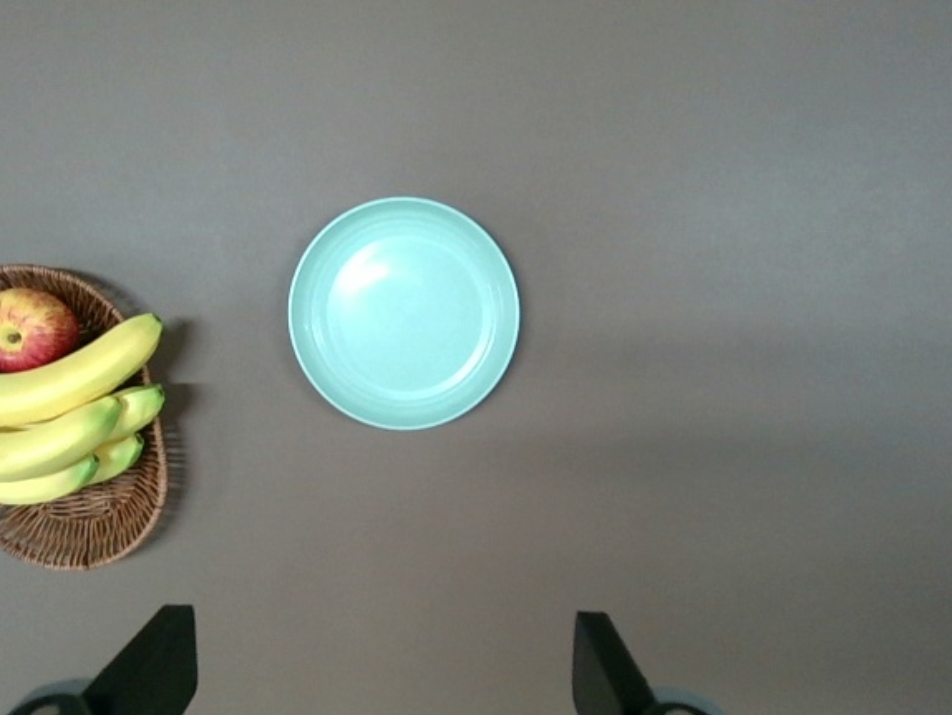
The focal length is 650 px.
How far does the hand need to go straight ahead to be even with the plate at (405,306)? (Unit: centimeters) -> 41.7 cm
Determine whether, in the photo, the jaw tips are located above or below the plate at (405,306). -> below
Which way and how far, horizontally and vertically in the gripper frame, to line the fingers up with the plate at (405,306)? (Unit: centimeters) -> 0.9 cm to the left and 11.4 cm up
